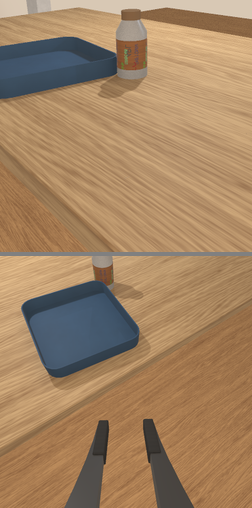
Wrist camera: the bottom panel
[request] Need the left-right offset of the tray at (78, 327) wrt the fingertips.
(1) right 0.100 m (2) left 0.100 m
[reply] 2
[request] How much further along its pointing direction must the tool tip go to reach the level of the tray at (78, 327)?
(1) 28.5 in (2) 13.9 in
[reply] 2
